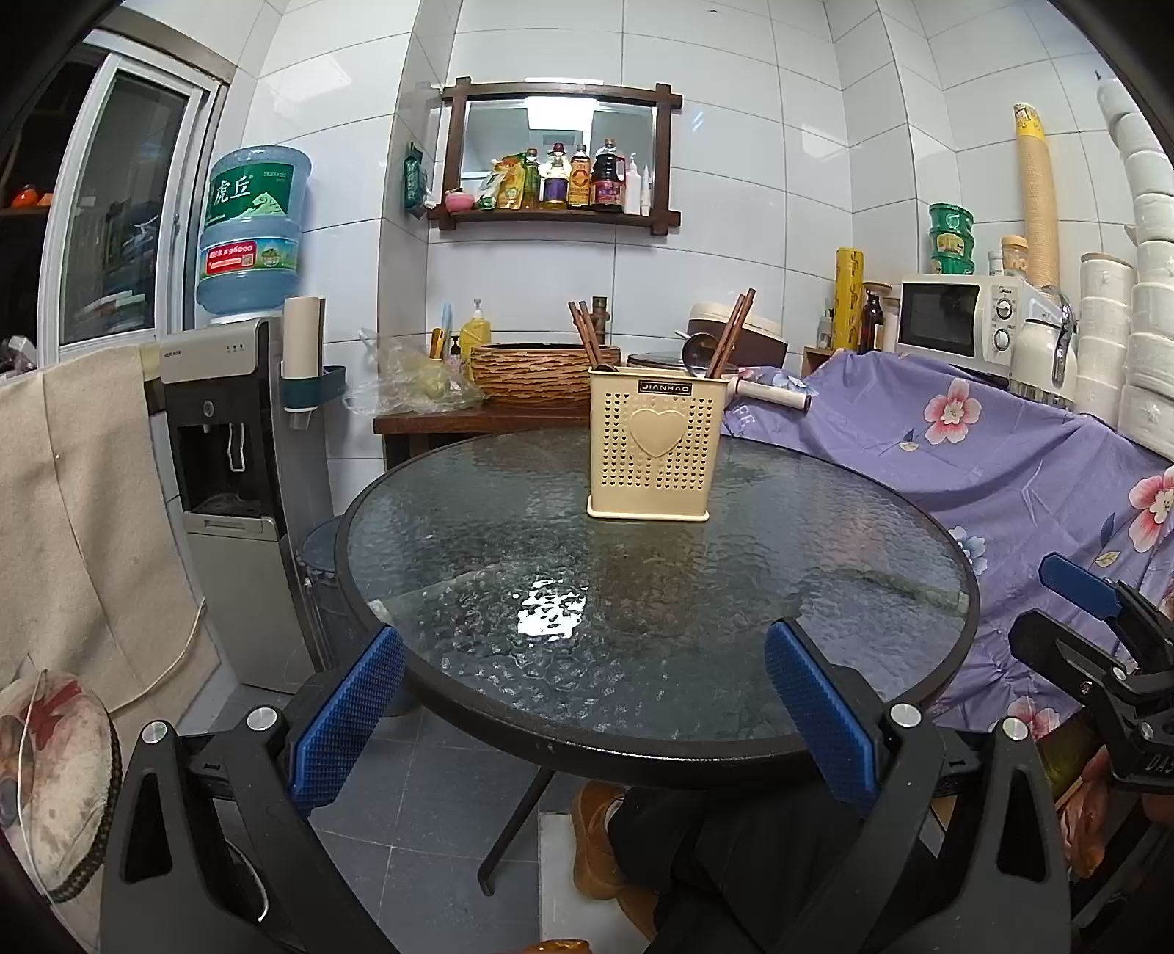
Which one's further back, the woven basket at (511,372) or the cream perforated utensil holder at (654,422)?
The woven basket
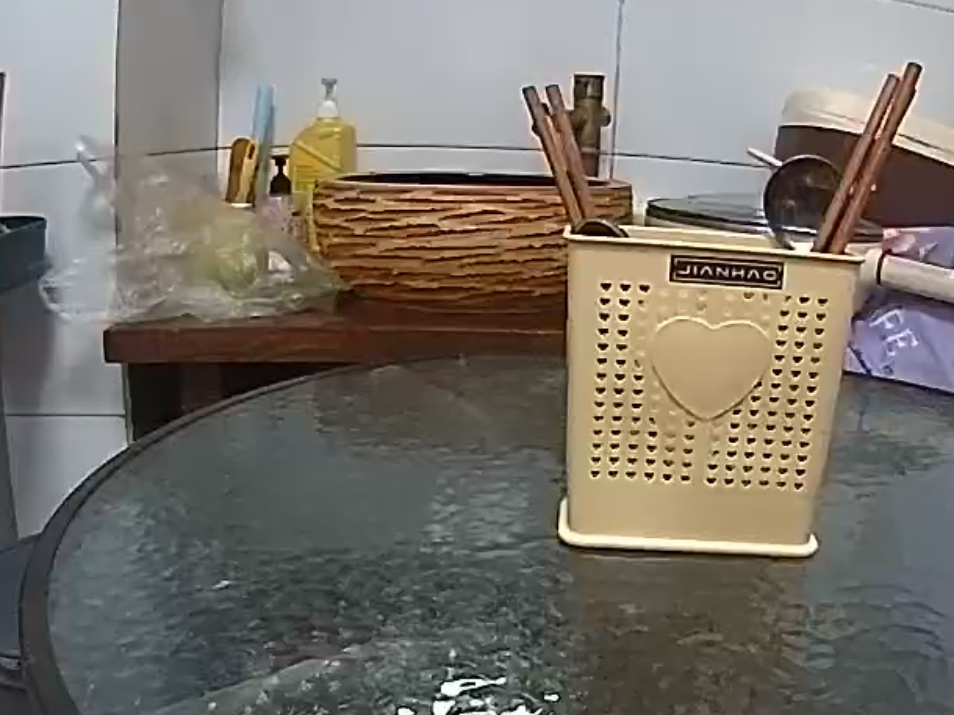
Which one's further back, the woven basket at (452,241) or the cream plastic utensil holder at (704,340)?
The woven basket
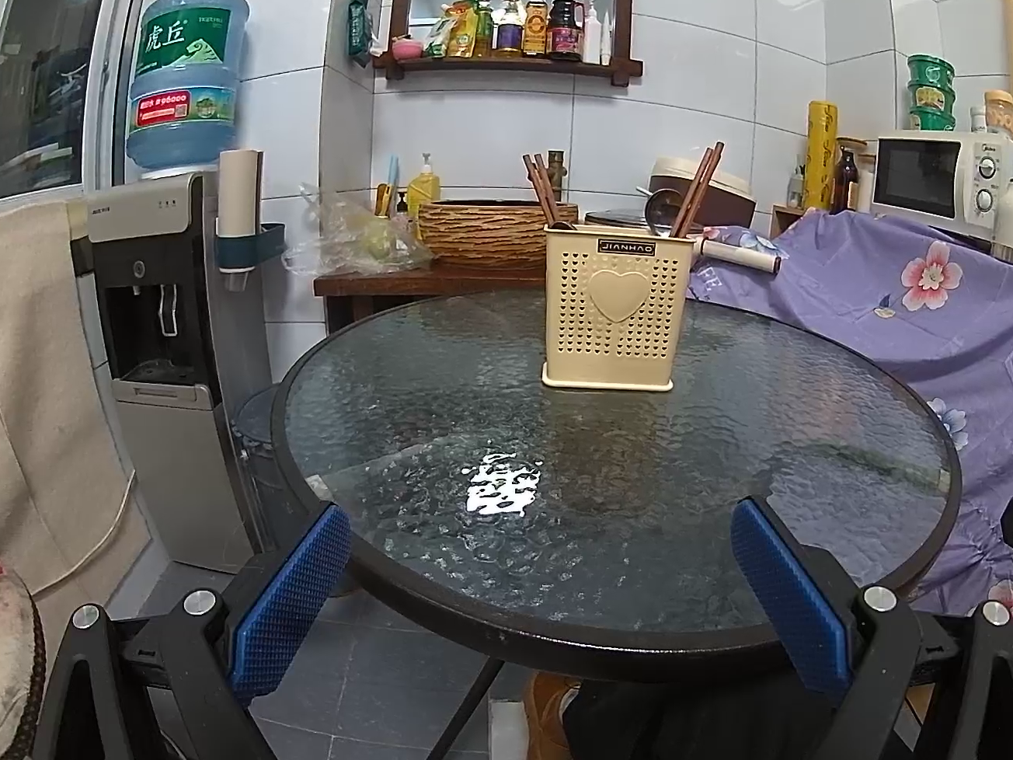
Which one's further back, the woven basket at (475,232) or the cream plastic utensil holder at (614,281)?
The woven basket
